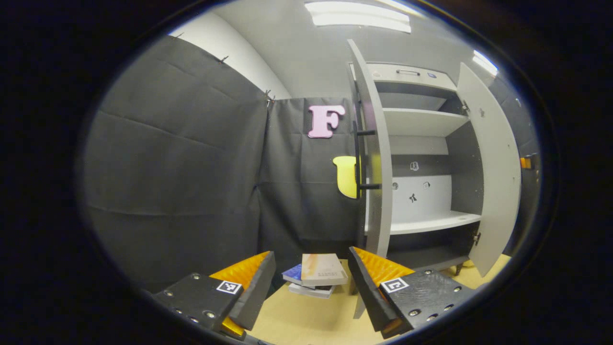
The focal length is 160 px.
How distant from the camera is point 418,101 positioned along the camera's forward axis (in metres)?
0.544

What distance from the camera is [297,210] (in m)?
0.948

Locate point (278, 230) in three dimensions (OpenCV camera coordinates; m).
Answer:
(-0.189, 0.421, 0.950)

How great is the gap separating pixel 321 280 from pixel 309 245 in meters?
0.436

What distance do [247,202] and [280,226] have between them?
0.280 m

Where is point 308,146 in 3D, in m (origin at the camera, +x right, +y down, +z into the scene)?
(0.010, -0.227, 1.064)

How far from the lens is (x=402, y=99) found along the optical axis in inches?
22.53

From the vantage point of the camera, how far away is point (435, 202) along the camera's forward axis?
1.875 ft

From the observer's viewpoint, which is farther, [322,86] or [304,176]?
[322,86]

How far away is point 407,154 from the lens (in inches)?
25.54

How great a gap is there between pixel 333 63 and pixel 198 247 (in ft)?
9.277

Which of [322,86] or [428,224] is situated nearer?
[428,224]

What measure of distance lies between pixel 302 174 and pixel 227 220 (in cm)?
57.0

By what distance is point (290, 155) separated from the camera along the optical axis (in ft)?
3.429

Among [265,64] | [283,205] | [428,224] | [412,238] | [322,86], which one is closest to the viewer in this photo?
[428,224]

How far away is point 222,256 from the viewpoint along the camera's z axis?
615mm

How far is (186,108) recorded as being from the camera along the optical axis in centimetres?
51.7

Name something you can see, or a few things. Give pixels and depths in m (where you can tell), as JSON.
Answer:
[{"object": "wooden table", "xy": [306, 321]}, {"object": "black cloth wall", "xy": [182, 182], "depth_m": 0.516}]
